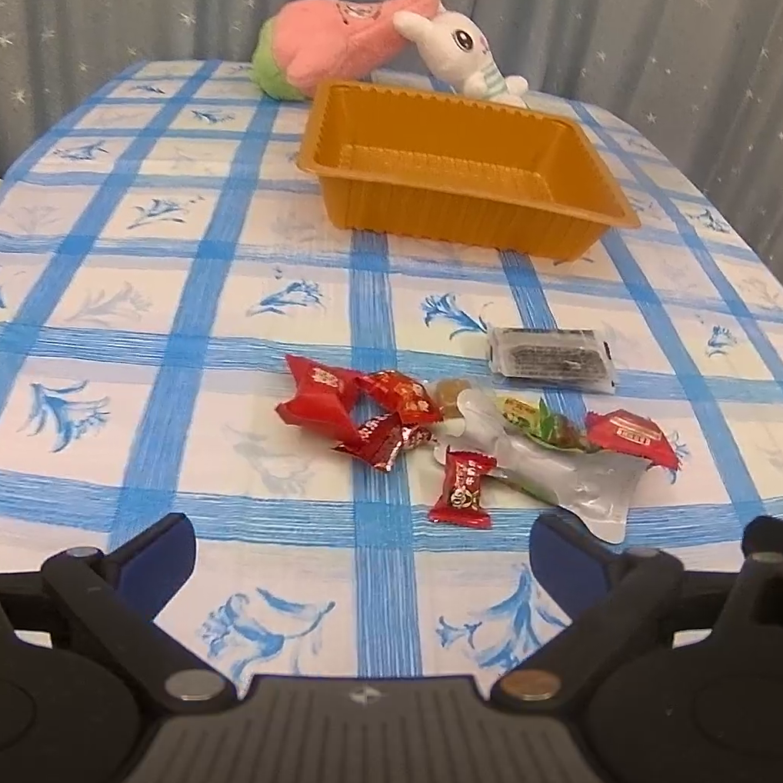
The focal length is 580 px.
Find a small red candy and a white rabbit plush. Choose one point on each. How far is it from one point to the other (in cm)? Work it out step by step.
Small red candy: pixel (458, 507), depth ≈ 27.3 cm
White rabbit plush: pixel (454, 48), depth ≈ 57.2 cm
Difference across the image ≈ 44.4 cm
Depth difference = 57.2 − 27.3 = 29.9 cm
Total distance = √(difference across the image² + depth difference²) = √(44.4² + 29.9²) = 53.5 cm
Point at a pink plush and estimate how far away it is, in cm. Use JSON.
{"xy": [321, 38], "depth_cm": 57.2}
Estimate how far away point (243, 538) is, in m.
0.257
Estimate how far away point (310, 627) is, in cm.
23.0
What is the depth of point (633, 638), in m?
0.068
